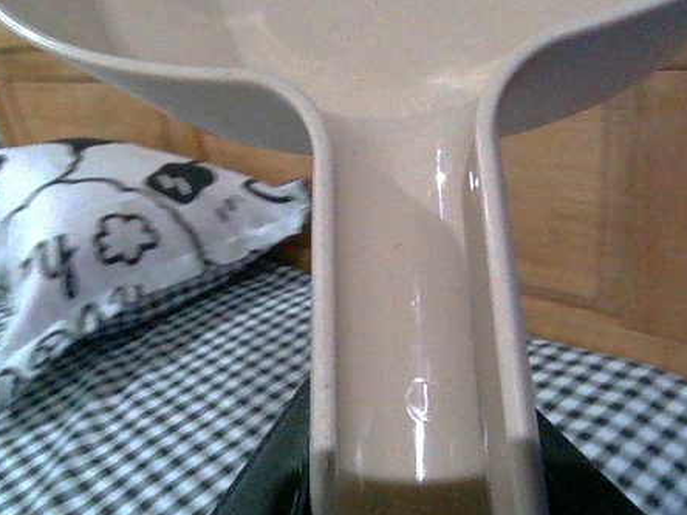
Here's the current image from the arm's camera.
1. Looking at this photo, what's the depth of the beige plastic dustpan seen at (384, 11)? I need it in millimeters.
The depth is 176 millimeters.
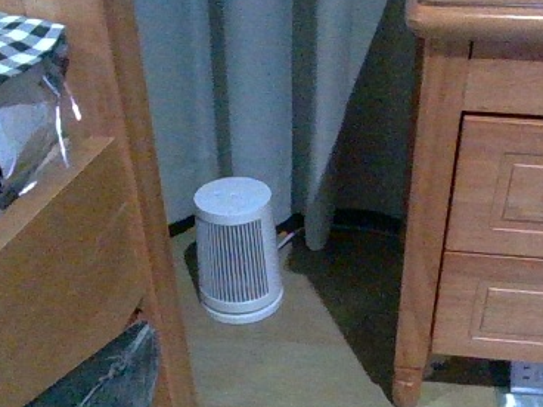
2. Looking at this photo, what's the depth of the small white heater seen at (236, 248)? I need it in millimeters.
The depth is 867 millimeters.
